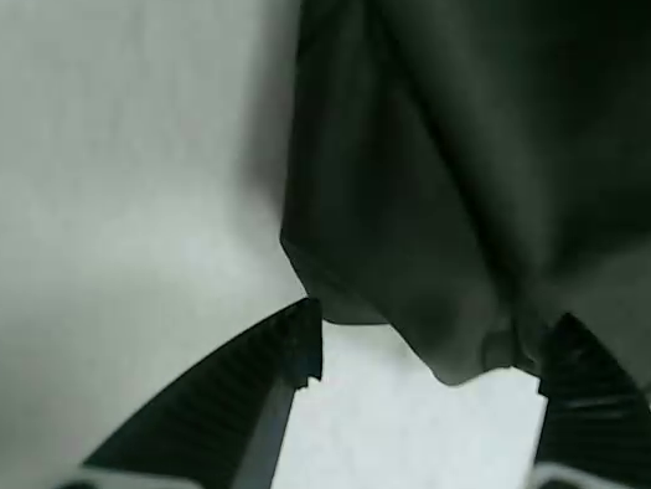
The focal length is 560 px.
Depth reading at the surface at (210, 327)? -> 16.7 cm
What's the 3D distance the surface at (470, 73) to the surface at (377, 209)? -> 4.6 cm
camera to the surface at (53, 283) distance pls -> 16.2 cm
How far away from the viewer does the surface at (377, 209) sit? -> 16.0 cm
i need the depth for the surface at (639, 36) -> 15.9 cm
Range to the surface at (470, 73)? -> 15.6 cm
